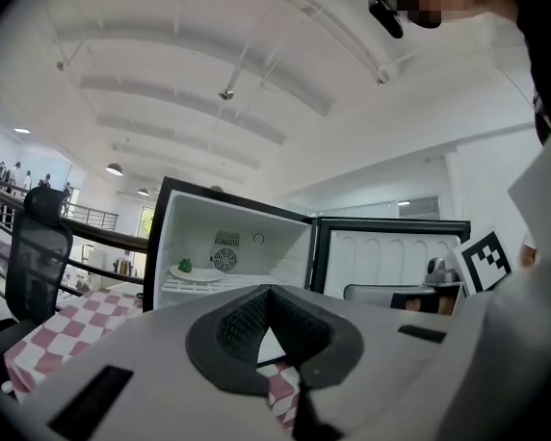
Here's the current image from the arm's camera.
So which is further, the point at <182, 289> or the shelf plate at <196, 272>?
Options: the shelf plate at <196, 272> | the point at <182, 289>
the shelf plate at <196, 272>

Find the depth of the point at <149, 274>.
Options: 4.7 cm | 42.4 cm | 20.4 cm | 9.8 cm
20.4 cm

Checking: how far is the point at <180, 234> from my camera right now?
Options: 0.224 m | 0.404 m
0.404 m

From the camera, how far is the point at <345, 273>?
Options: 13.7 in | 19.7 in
13.7 in

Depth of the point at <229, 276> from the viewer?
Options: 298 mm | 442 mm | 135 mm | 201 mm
442 mm

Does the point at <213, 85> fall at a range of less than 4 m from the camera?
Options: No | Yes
Yes

